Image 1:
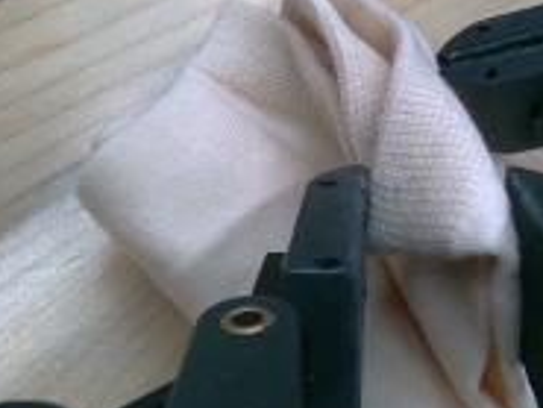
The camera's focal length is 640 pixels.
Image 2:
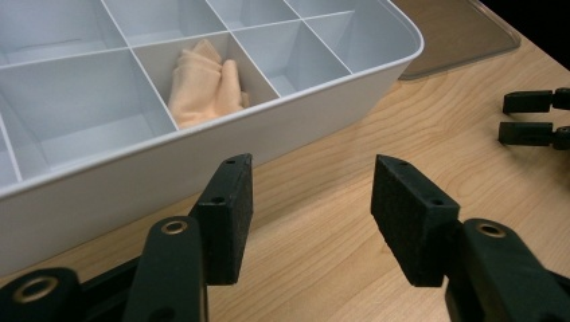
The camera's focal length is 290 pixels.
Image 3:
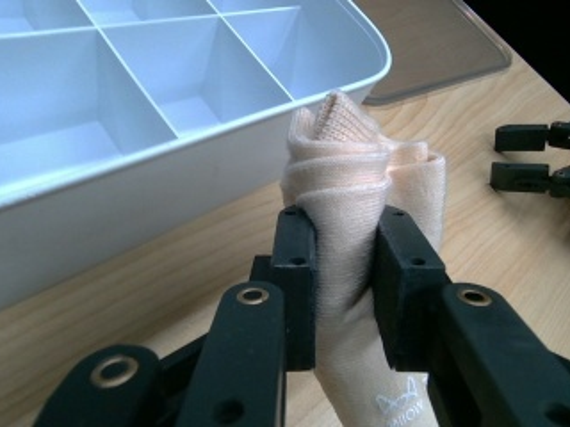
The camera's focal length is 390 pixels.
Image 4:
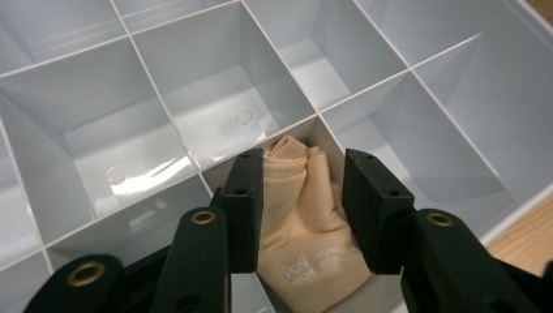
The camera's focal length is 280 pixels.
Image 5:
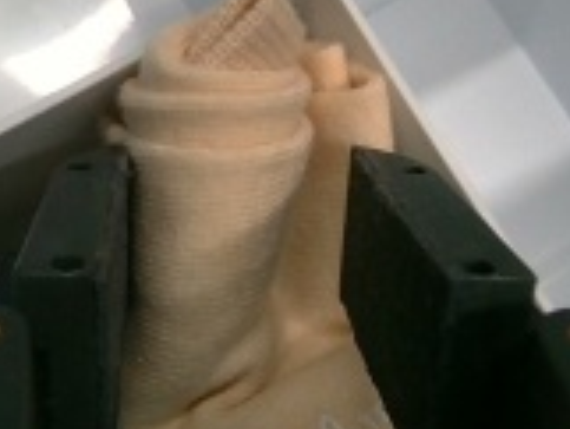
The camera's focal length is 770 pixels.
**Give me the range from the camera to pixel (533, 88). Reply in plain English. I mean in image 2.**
Close to 15.0 inches.

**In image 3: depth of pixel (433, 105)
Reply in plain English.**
Roughly 13.4 inches from the viewpoint.

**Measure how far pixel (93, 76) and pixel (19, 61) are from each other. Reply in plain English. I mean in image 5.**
roughly 2.6 inches

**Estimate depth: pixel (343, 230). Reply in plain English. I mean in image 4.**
5.6 inches from the camera.

